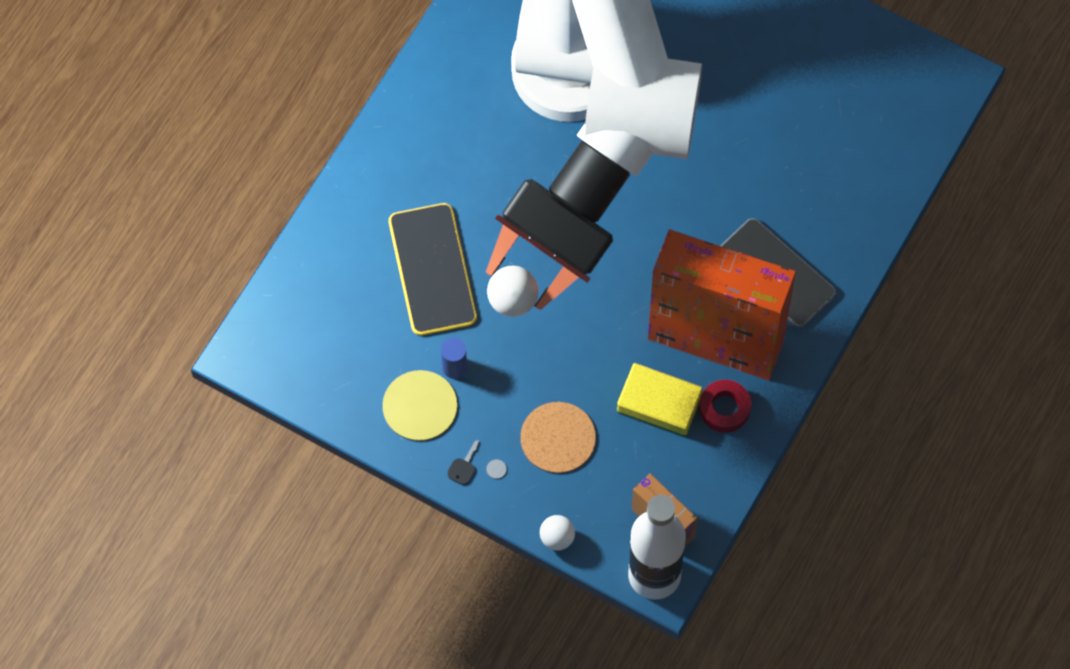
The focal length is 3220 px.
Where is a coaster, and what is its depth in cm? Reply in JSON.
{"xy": [420, 405], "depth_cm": 375.4}
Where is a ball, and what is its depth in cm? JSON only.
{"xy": [512, 291], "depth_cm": 355.1}
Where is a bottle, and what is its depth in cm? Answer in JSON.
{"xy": [657, 550], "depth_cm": 352.6}
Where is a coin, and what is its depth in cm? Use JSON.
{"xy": [496, 469], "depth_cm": 372.6}
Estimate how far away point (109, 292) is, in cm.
447.2
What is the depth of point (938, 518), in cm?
434.0
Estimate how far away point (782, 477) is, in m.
4.363
